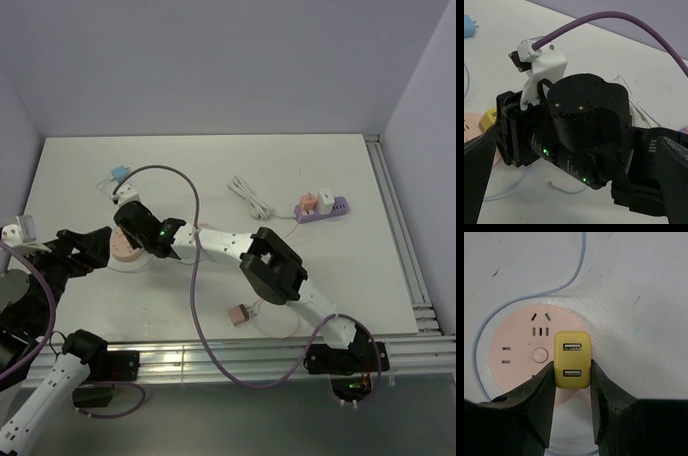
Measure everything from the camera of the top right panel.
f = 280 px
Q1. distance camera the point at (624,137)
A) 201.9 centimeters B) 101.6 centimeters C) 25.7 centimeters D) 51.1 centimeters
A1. C) 25.7 centimeters

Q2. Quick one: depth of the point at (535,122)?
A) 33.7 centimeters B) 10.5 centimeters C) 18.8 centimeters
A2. A) 33.7 centimeters

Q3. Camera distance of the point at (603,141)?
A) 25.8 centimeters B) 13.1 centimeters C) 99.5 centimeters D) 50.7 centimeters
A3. A) 25.8 centimeters

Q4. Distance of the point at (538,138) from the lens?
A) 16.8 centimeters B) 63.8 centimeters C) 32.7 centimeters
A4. C) 32.7 centimeters

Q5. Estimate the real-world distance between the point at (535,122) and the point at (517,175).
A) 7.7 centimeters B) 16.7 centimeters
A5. B) 16.7 centimeters

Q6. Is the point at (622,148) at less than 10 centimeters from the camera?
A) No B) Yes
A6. A) No

